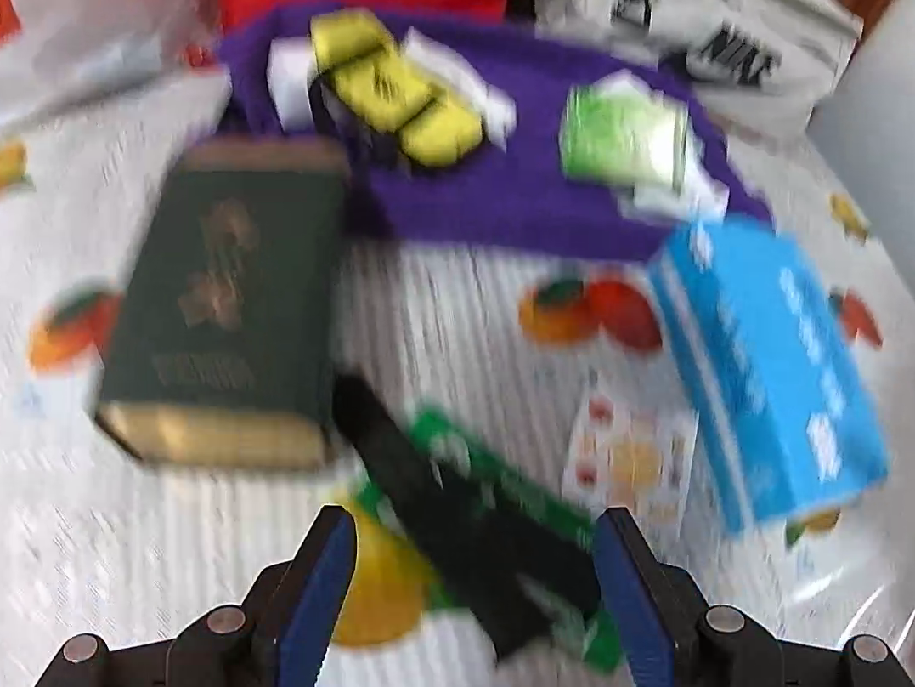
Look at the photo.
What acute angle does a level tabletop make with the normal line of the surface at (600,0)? Approx. 22 deg
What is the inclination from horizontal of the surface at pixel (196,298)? Approx. 1 deg
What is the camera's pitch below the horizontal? Approx. 57 deg
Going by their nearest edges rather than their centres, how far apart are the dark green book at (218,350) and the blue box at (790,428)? Approx. 16.4 centimetres
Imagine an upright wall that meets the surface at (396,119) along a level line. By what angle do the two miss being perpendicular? Approx. 21 deg
